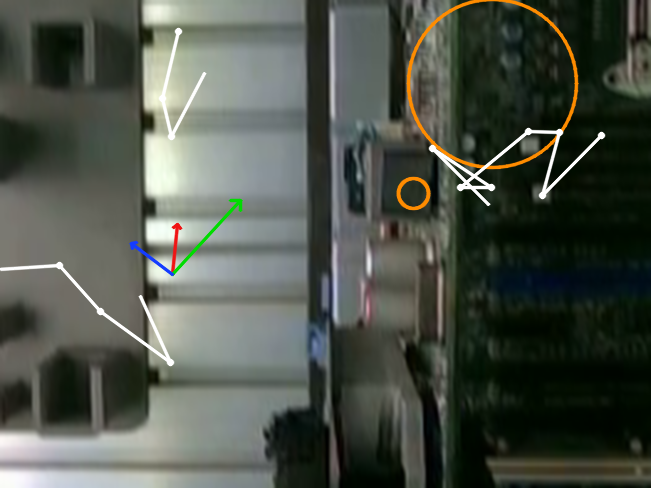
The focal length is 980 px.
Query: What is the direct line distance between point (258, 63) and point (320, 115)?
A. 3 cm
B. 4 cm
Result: B. 4 cm
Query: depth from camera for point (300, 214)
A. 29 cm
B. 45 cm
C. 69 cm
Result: B. 45 cm
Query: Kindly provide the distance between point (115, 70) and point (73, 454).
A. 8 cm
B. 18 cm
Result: B. 18 cm
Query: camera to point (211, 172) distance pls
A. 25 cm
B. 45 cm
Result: B. 45 cm
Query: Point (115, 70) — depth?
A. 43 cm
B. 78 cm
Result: A. 43 cm
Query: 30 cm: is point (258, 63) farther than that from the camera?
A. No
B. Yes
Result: B. Yes
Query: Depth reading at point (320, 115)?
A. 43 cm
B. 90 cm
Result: A. 43 cm
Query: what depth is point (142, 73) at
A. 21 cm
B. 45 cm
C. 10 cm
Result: B. 45 cm
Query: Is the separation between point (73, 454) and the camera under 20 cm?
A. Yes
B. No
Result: B. No
